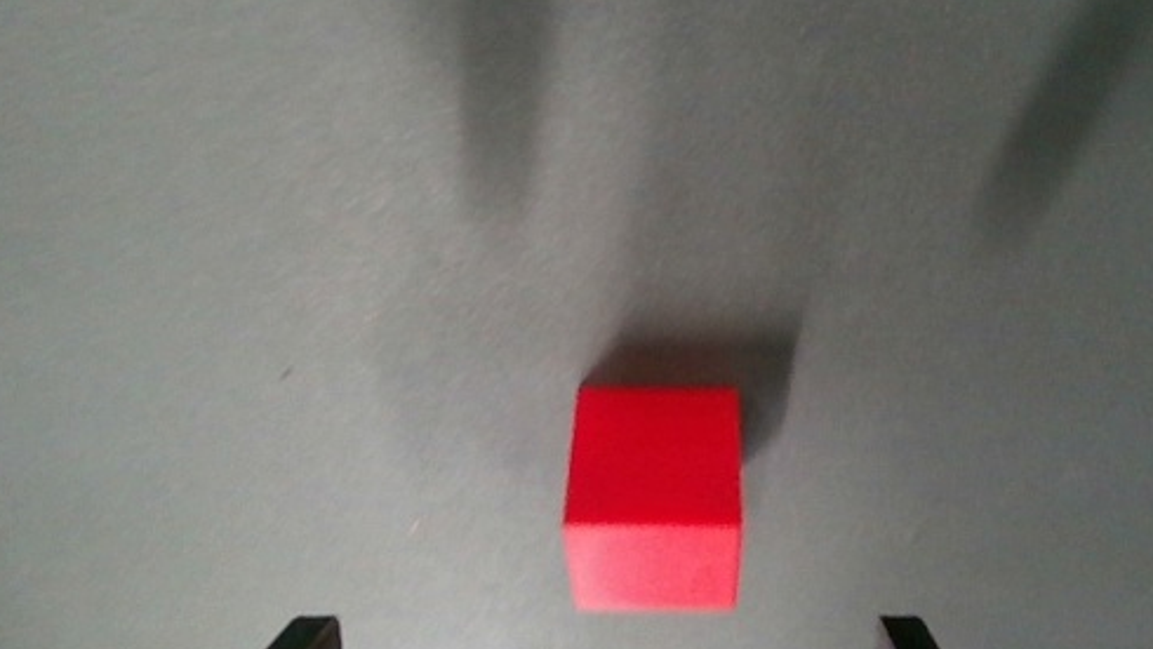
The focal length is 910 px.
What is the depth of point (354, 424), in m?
0.21
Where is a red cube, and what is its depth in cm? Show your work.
Location: (652, 527)
Opposite edges: (652, 389), (652, 610)
Size in pixels = 610 − 389 = 221 px
True size ≈ 4.6 cm
Distance from the camera = focal length × true size ÷ size in pixels = 910 × 4.6 ÷ 221 = 18.9 cm
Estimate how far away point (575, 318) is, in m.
0.19
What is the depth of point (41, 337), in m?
0.20
